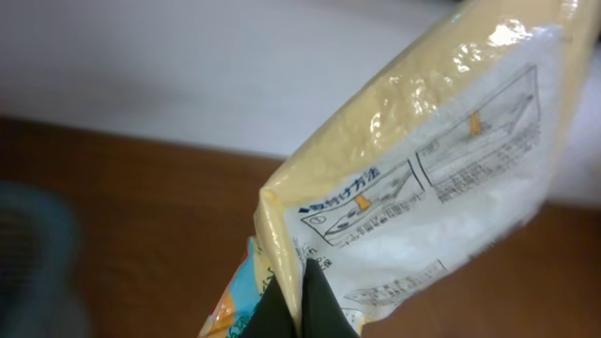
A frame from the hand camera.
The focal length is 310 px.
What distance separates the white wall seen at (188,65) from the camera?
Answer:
approximately 542 mm
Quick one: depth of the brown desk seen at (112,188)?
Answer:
approximately 599 mm
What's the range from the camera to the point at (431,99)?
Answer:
approximately 122 mm
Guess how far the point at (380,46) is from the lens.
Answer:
approximately 510 mm
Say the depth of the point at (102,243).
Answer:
approximately 529 mm
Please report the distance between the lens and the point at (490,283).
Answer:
approximately 678 mm
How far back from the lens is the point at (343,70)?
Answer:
approximately 546 mm
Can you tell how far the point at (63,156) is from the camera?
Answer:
approximately 617 mm
